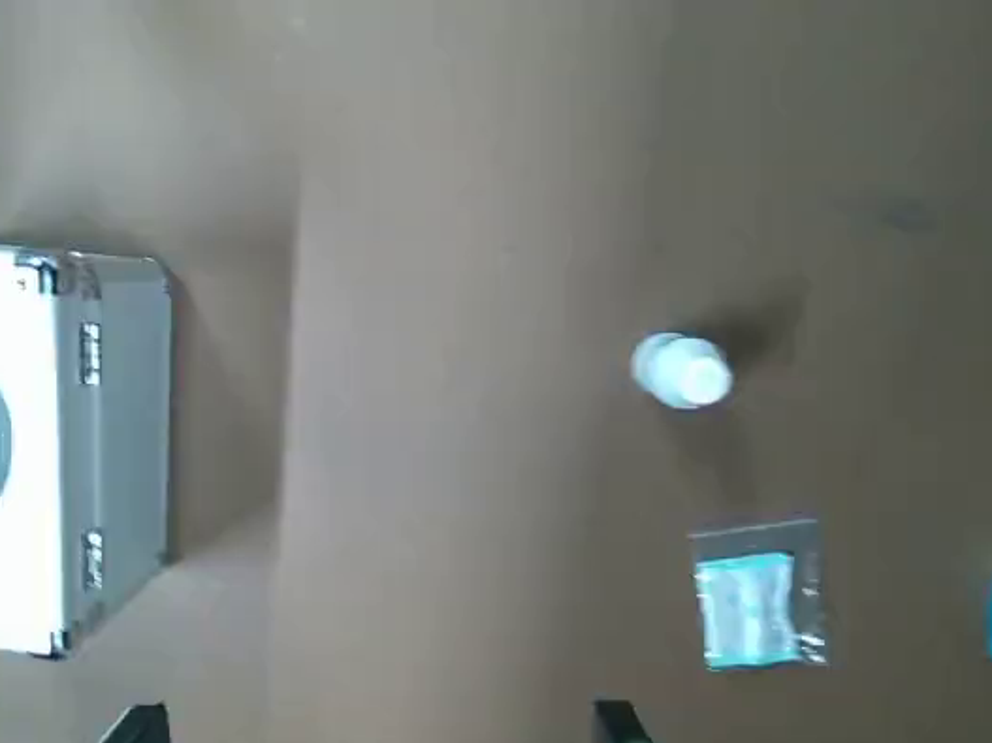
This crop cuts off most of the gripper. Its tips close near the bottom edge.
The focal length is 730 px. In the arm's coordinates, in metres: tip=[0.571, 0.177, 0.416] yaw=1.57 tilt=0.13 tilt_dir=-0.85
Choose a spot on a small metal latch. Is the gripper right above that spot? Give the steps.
Small metal latch: at (89, 333)
Going straight down, the gripper lands at: (469, 419)
Error right in the image ~ -0.224 m
Error up in the image ~ 0.072 m
Image right, in the arm's axes = (cos(yaw), sin(yaw)) = (cos(1.57), sin(1.57)) = (0.001, 1.000)
Image up, in the arm's axes = (-sin(yaw), cos(yaw)) = (-1.000, 0.001)
Move = error right * image right + error up * image up = -0.224 * (0.001, 1.000) + 0.072 * (-1.000, 0.001) = (-0.072, -0.224) m
New position = tip + move = (0.571, 0.177) + (-0.072, -0.224) = (0.499, -0.047) m
Length of the move = sqrt((-0.072)**2 + (-0.224)**2) = 0.235 m
Lined up (within 0.02 m)? 0.235 >= 0.02, so no
